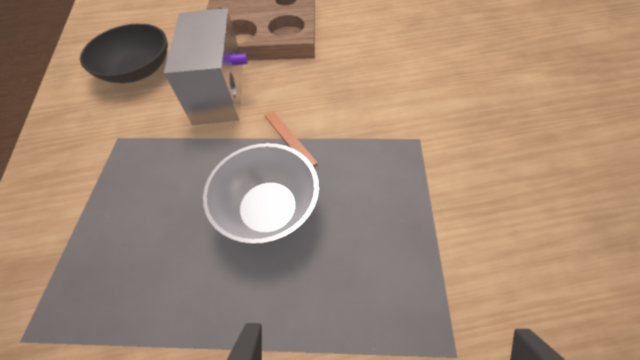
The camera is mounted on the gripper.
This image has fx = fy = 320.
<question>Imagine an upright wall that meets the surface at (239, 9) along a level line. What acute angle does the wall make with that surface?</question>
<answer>90 degrees</answer>
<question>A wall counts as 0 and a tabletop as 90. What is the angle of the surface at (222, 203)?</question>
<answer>34 degrees</answer>
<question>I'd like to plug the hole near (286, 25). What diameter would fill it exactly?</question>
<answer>5.0 centimeters</answer>
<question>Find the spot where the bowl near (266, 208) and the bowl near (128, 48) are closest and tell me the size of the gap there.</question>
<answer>18.8 centimeters</answer>
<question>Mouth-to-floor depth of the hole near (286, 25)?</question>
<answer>1.7 centimeters</answer>
